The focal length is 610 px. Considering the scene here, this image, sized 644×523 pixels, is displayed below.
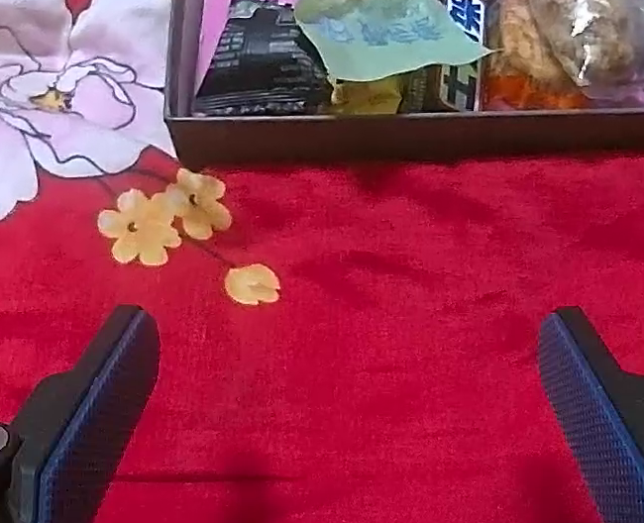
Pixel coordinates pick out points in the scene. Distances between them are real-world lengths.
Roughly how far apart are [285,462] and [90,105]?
16.3cm

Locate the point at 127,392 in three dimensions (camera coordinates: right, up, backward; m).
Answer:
(-0.034, -0.024, -0.103)

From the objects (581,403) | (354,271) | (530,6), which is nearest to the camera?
(581,403)

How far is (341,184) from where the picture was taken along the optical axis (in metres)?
0.212

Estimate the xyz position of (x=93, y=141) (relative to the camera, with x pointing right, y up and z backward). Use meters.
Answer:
(-0.082, 0.041, -0.206)

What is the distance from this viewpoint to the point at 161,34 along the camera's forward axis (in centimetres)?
24.9

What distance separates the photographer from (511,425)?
0.615ft

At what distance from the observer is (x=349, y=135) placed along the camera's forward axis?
0.669 feet

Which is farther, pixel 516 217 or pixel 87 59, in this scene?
pixel 87 59

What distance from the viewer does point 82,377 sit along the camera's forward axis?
94 millimetres

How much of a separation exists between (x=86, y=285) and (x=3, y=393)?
0.048 metres

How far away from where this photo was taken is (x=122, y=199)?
0.200 meters

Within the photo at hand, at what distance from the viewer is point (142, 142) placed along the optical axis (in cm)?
20.8

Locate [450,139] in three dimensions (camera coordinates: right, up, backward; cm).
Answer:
(4.5, 4.2, -20.8)

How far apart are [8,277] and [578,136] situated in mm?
212

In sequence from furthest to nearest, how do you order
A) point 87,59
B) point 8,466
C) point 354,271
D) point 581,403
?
1. point 87,59
2. point 354,271
3. point 581,403
4. point 8,466

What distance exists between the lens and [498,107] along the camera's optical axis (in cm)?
22.0

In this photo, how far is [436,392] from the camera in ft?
0.629

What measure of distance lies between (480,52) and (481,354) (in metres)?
0.111

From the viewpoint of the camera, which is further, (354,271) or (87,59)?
(87,59)

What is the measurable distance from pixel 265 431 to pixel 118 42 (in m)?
0.179

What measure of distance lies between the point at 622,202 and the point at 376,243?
0.100m
